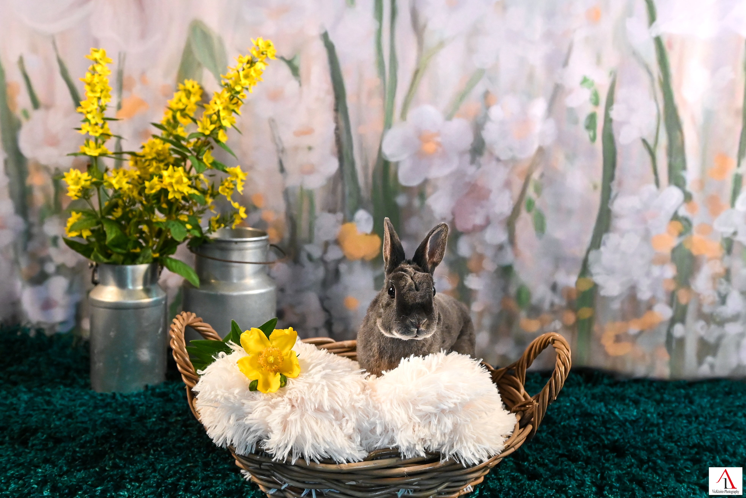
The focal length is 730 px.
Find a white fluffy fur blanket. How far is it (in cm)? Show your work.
Pixel: (358, 410)
Edges: (195, 403), (512, 414)
Apparent size = sqrt((512 - 195)^2 + (414 - 403)^2) = 317 px
Actual size ≈ 34.3 cm
Distance from the camera = focal length * actual size / apparent size = 730 * 34.3 / 317 = 79.0 cm
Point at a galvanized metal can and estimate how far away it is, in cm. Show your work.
Pixel: (127, 328)
Edges: (125, 391), (128, 264)
Apparent size = sqrt((128 - 125)^2 + (391 - 264)^2) = 127 px
Actual size ≈ 19.2 cm
Distance from the camera = focal length * actual size / apparent size = 730 * 19.2 / 127 = 110.4 cm
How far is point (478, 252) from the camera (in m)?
1.23
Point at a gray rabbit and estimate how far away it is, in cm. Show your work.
Pixel: (412, 307)
Edges: (396, 366), (430, 230)
Apparent size = sqrt((430 - 396)^2 + (366 - 230)^2) = 140 px
Actual size ≈ 17.5 cm
Distance from the camera = focal length * actual size / apparent size = 730 * 17.5 / 140 = 91.2 cm
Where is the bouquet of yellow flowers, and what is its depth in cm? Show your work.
Pixel: (158, 170)
Edges: (93, 260), (259, 38)
Apparent size = sqrt((259 - 93)^2 + (260 - 38)^2) = 277 px
Actual size ≈ 41.4 cm
Distance from the camera = focal length * actual size / apparent size = 730 * 41.4 / 277 = 109.1 cm
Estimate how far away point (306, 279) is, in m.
1.25
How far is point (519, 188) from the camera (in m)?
1.21
